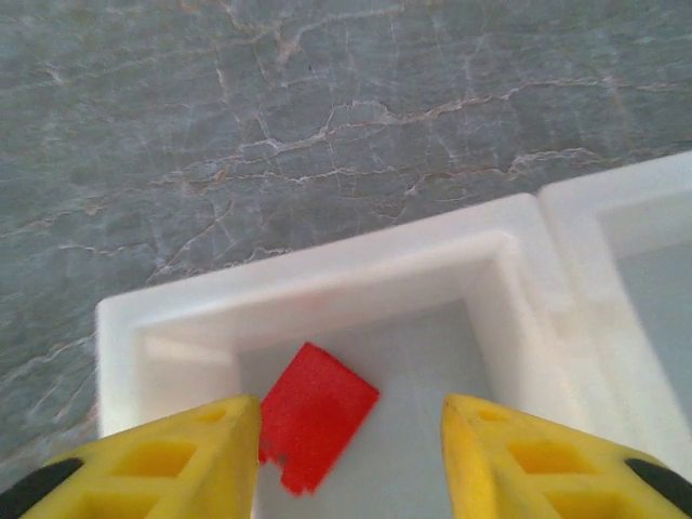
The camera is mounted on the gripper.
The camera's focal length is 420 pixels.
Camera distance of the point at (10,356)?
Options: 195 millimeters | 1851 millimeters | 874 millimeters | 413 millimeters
195 millimeters
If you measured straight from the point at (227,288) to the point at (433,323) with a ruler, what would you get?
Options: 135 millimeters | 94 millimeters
94 millimeters
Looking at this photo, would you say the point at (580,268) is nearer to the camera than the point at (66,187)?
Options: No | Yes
Yes
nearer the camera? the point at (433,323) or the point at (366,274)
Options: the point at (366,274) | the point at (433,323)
the point at (366,274)
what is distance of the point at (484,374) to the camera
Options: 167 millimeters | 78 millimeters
167 millimeters
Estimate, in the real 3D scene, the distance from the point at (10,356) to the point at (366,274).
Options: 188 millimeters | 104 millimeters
188 millimeters
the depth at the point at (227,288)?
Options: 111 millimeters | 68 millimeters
111 millimeters
